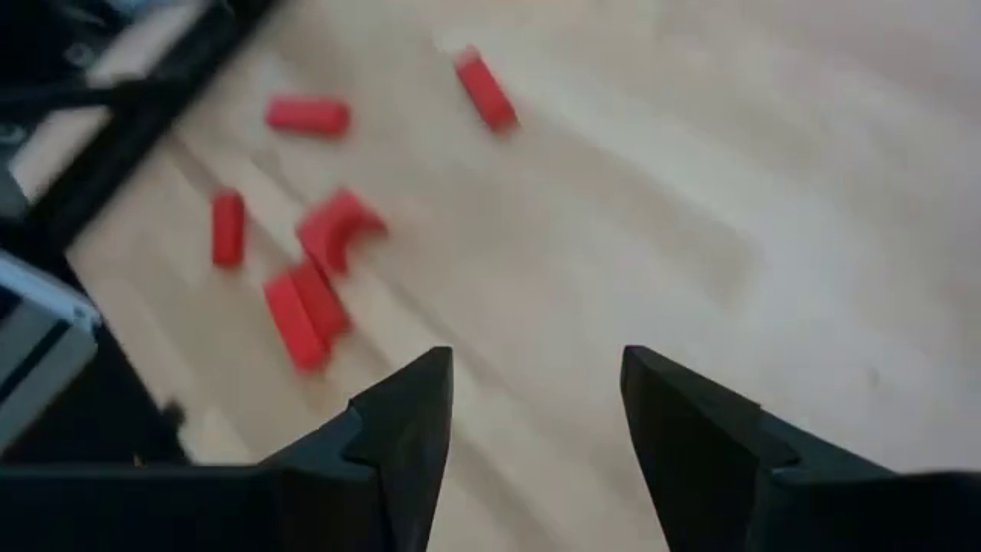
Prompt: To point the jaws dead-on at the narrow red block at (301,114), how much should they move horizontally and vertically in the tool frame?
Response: The in-plane displacement from the gripper axis to the narrow red block at (301,114) amounts to 19.6 cm left and 3.8 cm up.

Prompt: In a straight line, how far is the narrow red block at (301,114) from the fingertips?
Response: The narrow red block at (301,114) is 44.9 cm away.

